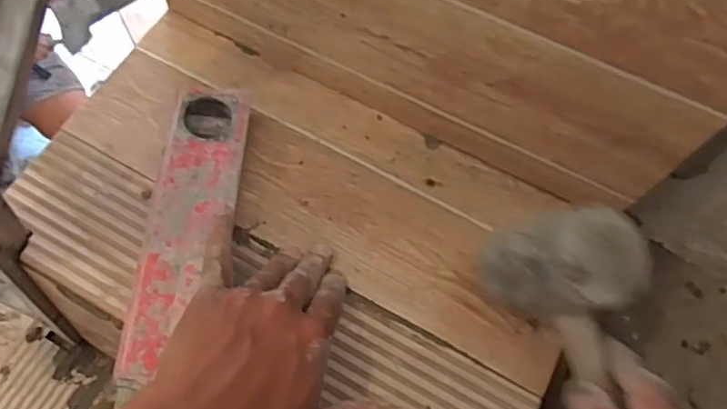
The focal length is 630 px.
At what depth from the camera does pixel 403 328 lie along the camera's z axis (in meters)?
0.443

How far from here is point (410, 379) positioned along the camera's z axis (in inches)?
16.86

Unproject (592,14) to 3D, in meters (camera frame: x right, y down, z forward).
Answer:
(0.123, -0.104, 0.379)

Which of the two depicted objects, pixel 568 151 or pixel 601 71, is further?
pixel 568 151

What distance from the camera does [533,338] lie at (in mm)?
457

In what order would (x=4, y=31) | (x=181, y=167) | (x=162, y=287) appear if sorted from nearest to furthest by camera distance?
(x=4, y=31) < (x=162, y=287) < (x=181, y=167)

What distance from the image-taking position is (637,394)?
1.246 feet

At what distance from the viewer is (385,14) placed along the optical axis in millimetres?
438

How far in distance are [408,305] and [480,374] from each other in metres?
0.065

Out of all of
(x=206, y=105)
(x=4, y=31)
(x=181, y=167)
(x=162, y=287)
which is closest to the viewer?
(x=4, y=31)

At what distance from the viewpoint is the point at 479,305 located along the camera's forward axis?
1.512ft

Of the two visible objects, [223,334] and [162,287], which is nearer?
[223,334]

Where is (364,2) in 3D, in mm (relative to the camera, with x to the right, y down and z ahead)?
(-2, -136, 438)

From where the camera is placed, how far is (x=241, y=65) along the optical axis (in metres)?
0.528

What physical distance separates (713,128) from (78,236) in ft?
1.337

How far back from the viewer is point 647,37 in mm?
374

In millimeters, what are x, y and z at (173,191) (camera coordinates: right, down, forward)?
(-134, -9, 431)

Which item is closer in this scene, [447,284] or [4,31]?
[4,31]

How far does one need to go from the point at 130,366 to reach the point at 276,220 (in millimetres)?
149

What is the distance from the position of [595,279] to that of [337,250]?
0.564 feet

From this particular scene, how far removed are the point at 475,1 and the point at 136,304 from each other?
11.08 inches

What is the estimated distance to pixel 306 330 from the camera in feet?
1.148

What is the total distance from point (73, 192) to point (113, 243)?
5.2cm
